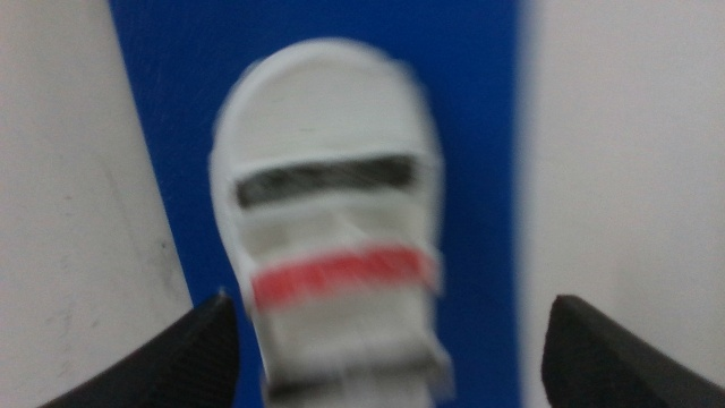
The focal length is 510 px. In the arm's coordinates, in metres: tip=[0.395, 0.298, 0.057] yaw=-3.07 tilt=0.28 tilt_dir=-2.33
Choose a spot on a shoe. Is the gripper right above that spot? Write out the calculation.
Shoe: pixel (329, 215)
Spot straight below the gripper: (370, 318)
Offset right in the image ≈ -0.009 m
Offset up in the image ≈ 0.026 m
Image right, in the arm's axes = (cos(yaw), sin(yaw)) = (cos(-3.07), sin(-3.07)) = (-0.997, -0.072)
Image up, in the arm's axes = (-sin(yaw), cos(yaw)) = (0.072, -0.997)
Move = offset right × image right + offset up × image up = -0.009 × (-0.997, -0.072) + 0.026 × (0.072, -0.997) = (0.011, -0.025) m
Target = tip + move = (0.395, 0.298) + (0.011, -0.025) = (0.406, 0.273) m
Distance to move = √(0.011² + (-0.025)²) = 0.027 m
Lined up (within 0.02 m)? 0.027 ≥ 0.02, so no
